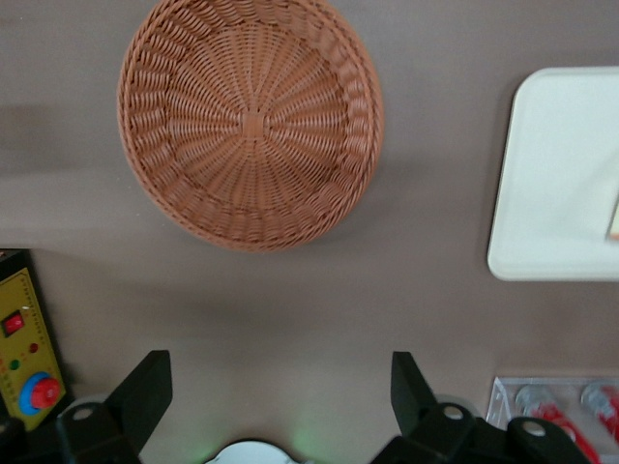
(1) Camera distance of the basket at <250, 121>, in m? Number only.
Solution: 0.451
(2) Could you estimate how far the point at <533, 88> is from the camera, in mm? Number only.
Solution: 435
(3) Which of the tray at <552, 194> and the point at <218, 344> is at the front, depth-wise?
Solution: tray at <552, 194>
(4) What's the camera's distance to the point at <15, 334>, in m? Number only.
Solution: 0.513
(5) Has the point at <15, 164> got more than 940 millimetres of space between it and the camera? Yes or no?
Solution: no
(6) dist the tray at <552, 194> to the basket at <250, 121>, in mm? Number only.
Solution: 395
